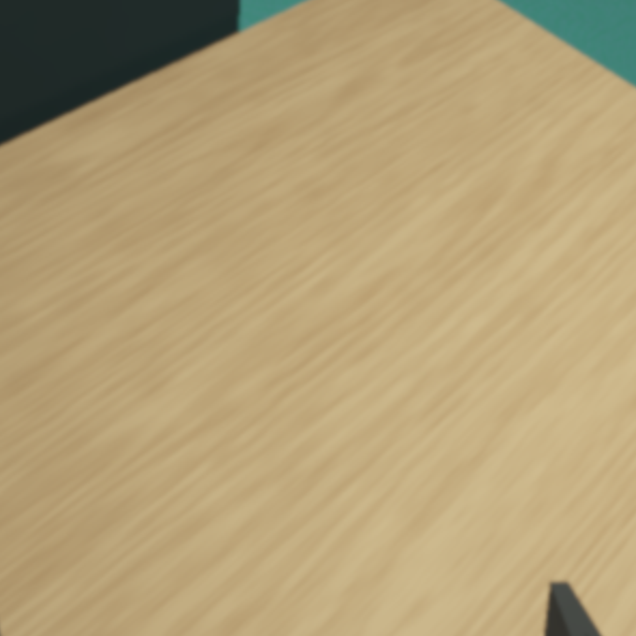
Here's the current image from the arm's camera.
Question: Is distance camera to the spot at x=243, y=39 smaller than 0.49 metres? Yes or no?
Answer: no

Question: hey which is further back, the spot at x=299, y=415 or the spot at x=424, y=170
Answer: the spot at x=424, y=170

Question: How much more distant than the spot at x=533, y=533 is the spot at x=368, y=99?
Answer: 0.179 metres

